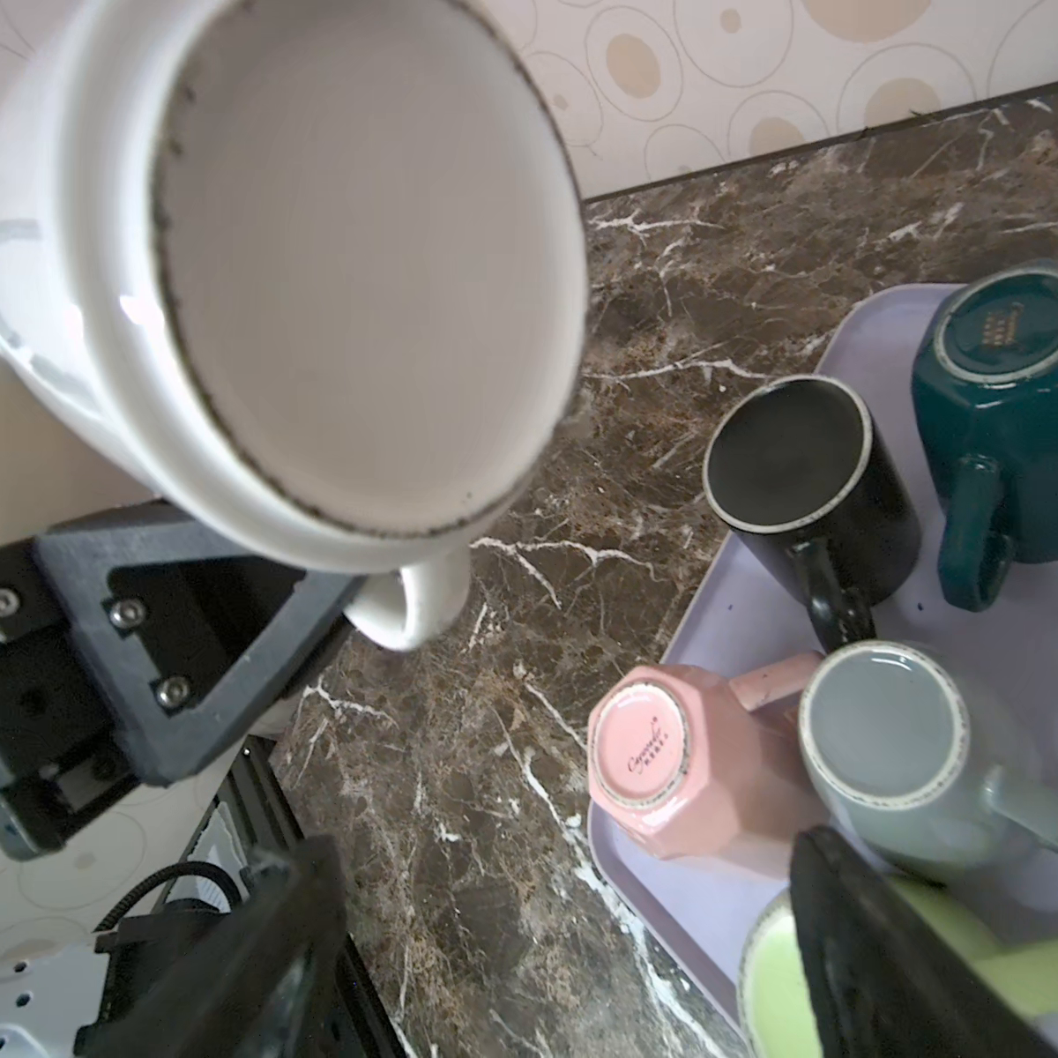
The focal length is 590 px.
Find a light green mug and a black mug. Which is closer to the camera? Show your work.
Light green mug: pixel (768, 979), depth ≈ 18.7 cm
Black mug: pixel (797, 468), depth ≈ 26.5 cm
Depths: 18.7 < 26.5
Closer: light green mug
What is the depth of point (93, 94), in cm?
6.3
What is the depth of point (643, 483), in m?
0.462
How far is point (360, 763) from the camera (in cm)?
54.7
